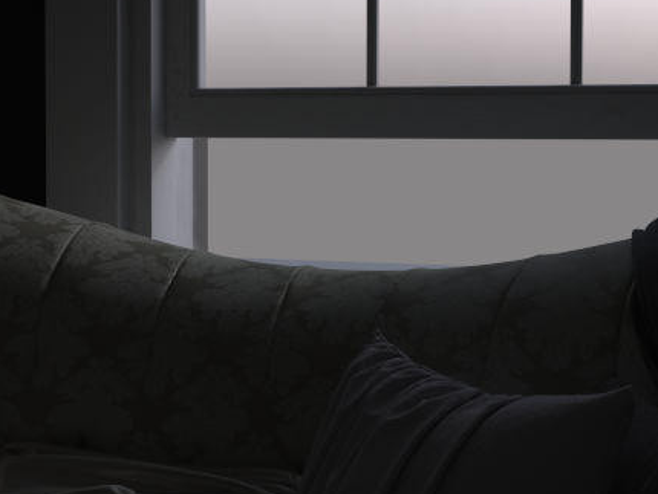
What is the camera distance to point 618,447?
1.60 metres

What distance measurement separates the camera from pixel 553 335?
1953 mm

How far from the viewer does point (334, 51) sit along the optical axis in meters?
2.78

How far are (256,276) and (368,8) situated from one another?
707 mm

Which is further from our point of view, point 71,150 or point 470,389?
point 71,150

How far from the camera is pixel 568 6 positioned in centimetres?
256

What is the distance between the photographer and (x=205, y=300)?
2275mm

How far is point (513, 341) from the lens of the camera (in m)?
1.98

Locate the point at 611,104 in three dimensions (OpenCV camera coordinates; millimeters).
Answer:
(531, -268, 2515)

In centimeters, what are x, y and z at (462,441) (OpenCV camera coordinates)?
(16, 24, 166)

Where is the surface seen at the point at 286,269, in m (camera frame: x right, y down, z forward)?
(-0.07, 0.04, 2.32)

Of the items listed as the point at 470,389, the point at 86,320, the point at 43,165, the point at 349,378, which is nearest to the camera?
the point at 470,389

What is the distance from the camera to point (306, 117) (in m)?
2.79

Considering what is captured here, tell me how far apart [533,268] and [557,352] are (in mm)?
193

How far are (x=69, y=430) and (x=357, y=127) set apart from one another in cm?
86

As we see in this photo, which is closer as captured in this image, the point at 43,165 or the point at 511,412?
the point at 511,412

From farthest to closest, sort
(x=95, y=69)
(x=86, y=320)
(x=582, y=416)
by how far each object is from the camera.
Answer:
(x=95, y=69) → (x=86, y=320) → (x=582, y=416)

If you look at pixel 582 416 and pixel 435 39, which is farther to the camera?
pixel 435 39

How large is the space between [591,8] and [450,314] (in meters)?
0.79

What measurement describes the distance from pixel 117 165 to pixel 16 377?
0.70m

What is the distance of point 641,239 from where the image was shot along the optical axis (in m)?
2.00

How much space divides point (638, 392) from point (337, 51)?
46.6 inches

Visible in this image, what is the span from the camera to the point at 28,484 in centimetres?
215
